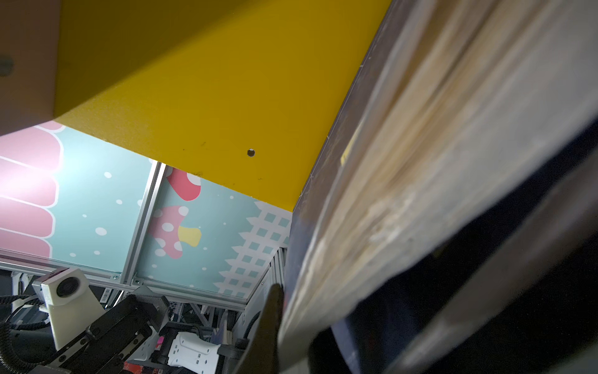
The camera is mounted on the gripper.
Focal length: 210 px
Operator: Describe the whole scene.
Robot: A large yellow surface fills the upper middle of the view, with blurry whitish and tan layered material and dark shapes close to the camera on the right. Behind them are teal panels decorated with mushrooms, white dots, a fence and pink shapes, held in a metal frame. At the lower left is a cluster of black and white equipment with cables.
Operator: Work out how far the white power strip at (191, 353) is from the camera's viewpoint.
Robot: 0.487 m
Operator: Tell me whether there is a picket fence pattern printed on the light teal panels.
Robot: Yes, a white picket fence pattern is printed on the right-hand part of the panels.
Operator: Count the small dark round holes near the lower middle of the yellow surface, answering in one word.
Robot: One
